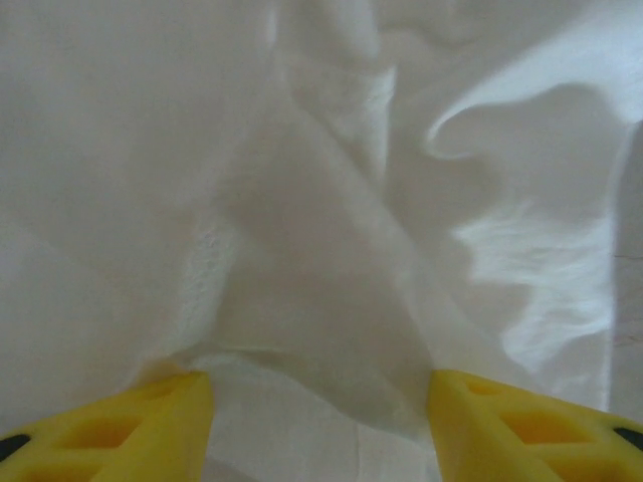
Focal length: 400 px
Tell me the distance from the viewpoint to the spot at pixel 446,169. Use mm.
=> 105
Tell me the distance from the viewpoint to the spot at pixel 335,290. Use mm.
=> 105
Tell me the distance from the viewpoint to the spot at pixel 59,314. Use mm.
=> 96
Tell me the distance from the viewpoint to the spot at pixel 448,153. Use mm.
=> 104
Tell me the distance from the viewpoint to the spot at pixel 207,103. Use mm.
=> 91
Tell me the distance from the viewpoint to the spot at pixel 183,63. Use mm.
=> 87
